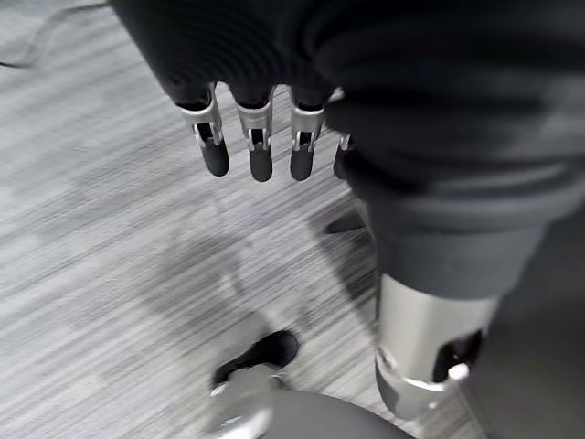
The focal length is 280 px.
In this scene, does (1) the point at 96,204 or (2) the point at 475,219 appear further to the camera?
(1) the point at 96,204

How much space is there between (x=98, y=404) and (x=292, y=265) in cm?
44.6

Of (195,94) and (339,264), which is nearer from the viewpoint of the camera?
(195,94)

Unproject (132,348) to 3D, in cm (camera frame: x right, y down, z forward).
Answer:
(-31.6, 21.7, 55.2)

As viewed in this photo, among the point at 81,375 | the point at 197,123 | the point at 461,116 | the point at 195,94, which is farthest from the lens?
the point at 81,375

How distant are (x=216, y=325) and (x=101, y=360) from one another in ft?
0.713

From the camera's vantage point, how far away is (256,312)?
1.935 feet

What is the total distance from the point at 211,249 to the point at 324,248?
0.787ft

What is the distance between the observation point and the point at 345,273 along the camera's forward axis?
2.065 ft

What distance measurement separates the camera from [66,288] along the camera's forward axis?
552 millimetres

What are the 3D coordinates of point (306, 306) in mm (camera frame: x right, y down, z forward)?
(19, 151, 607)

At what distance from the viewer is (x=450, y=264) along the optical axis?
0.083m

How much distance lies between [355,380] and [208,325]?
32.4 cm

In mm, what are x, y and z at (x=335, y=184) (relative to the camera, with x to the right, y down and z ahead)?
(87, -119, 656)

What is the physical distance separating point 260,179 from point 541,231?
0.539 ft

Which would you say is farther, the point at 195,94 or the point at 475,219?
the point at 195,94

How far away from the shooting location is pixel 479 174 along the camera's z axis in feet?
0.183

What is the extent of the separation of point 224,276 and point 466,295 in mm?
545

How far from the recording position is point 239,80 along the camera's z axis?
0.267 ft

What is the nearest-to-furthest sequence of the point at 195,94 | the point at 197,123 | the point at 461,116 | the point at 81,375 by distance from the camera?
the point at 461,116
the point at 195,94
the point at 197,123
the point at 81,375

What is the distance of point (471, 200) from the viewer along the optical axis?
6.0cm

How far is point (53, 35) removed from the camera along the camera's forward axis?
2.022ft

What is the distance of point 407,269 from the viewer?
9.7 cm
